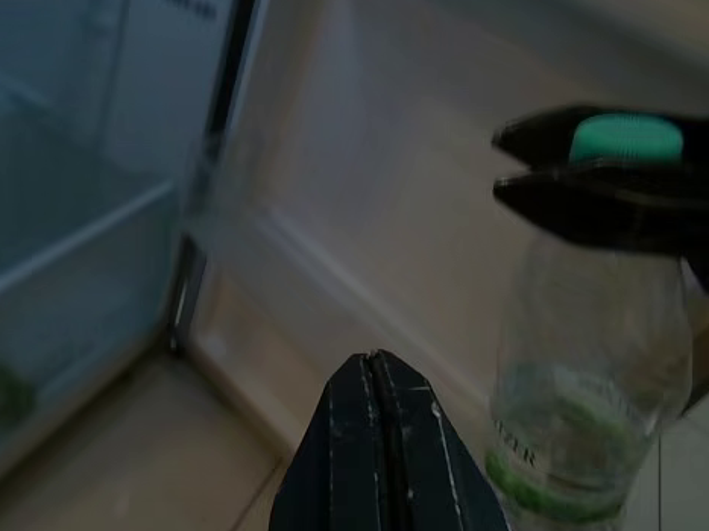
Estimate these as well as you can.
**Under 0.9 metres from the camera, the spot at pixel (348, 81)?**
Yes.

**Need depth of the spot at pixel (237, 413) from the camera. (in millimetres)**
887 millimetres.

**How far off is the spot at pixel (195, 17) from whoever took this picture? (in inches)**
24.3 inches.

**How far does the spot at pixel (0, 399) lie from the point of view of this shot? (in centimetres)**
62.4 centimetres.

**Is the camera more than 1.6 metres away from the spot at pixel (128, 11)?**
No.

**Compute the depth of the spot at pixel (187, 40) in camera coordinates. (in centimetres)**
63.2 centimetres.

